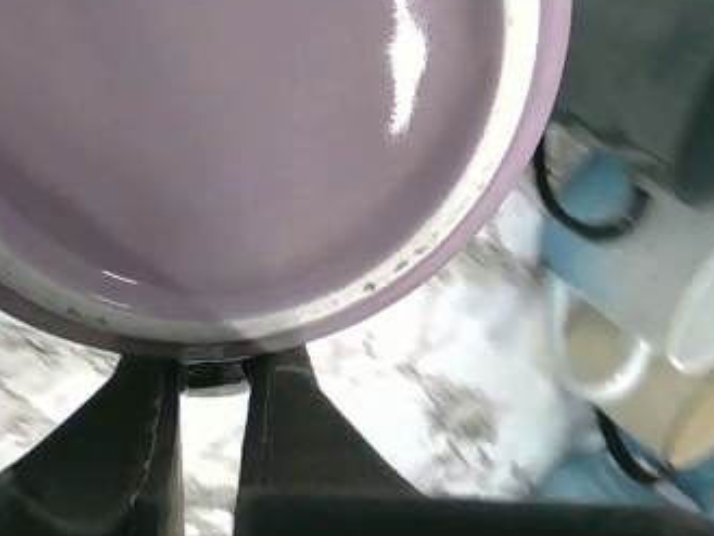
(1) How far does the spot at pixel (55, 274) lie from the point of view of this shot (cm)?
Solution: 10.1 centimeters
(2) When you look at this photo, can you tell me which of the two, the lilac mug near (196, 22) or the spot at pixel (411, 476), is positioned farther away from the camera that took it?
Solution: The spot at pixel (411, 476)
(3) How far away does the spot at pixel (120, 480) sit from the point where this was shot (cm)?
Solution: 7.7 centimeters
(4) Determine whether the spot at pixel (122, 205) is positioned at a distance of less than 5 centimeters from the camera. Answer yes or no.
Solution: No
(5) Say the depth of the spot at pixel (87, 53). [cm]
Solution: 9.1 centimeters
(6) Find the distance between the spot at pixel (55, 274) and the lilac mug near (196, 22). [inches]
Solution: 1.4 inches
